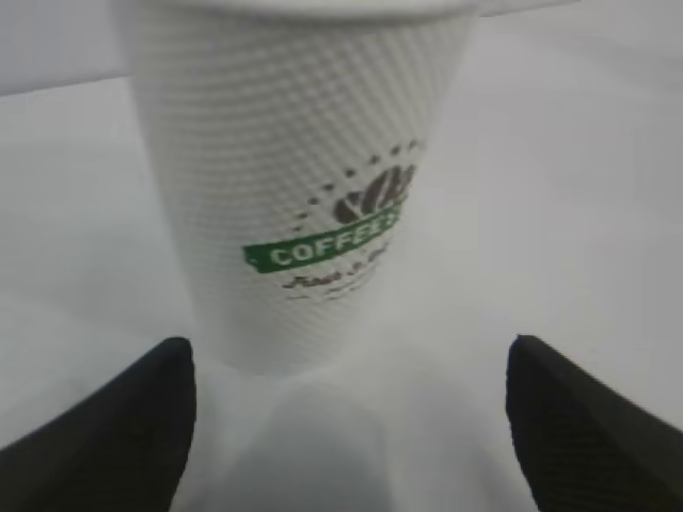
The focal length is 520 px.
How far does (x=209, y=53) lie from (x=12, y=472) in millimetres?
67

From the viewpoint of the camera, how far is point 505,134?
0.309 metres

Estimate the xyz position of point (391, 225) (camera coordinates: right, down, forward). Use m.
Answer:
(0.013, -0.004, 0.142)

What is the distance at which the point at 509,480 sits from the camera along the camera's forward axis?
0.480 ft

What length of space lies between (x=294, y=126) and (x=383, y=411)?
0.325ft

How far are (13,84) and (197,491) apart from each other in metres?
0.261

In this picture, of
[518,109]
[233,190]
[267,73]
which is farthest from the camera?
[518,109]

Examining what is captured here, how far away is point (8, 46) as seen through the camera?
11.05 inches

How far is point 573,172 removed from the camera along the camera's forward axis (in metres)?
0.282

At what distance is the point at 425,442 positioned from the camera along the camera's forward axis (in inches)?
6.03

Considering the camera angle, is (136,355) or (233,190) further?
(136,355)

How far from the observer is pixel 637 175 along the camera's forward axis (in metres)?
0.285

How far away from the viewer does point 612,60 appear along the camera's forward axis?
0.425 metres

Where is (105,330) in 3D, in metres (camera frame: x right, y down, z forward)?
(-0.078, 0.030, 0.174)

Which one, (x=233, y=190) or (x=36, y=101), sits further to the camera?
(x=36, y=101)

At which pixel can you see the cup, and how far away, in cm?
(310, 192), 11.0 cm

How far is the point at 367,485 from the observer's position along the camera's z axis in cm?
14.2

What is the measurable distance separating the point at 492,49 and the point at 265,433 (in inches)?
14.52
